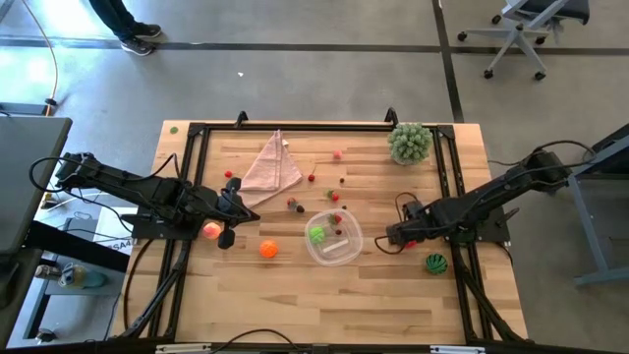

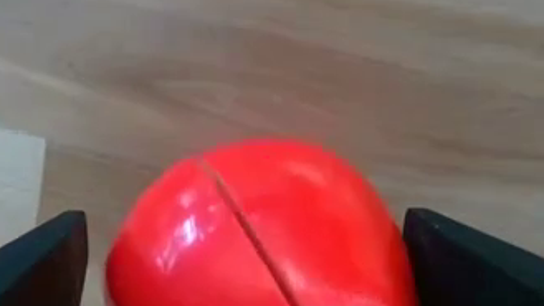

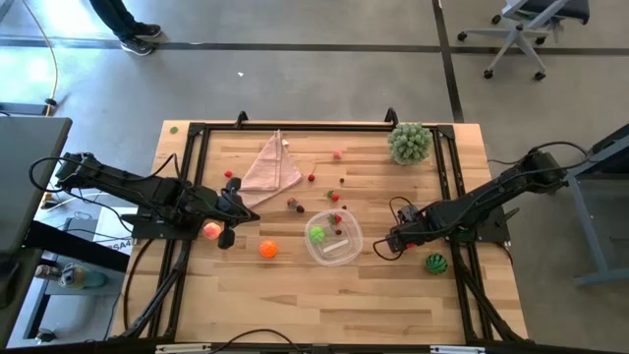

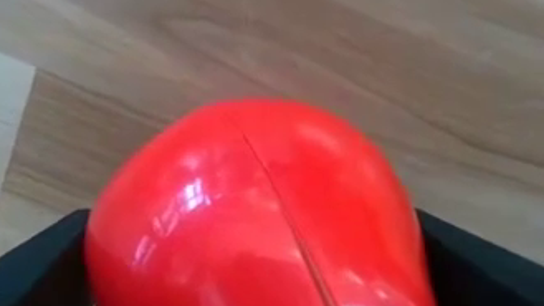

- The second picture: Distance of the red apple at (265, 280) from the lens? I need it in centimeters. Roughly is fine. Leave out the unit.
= 9
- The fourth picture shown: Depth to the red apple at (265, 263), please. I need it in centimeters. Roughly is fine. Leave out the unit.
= 8
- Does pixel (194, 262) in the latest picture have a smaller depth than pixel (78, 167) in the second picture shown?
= yes
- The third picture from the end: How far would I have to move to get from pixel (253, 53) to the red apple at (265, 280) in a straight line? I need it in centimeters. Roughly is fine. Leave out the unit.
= 6
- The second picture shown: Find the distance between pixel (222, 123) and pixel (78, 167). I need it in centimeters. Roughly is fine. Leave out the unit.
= 4
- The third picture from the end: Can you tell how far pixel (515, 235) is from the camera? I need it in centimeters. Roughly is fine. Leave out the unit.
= 14
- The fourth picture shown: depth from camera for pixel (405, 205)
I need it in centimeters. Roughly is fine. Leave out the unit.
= 9
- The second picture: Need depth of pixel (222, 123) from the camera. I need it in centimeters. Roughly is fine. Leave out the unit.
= 13
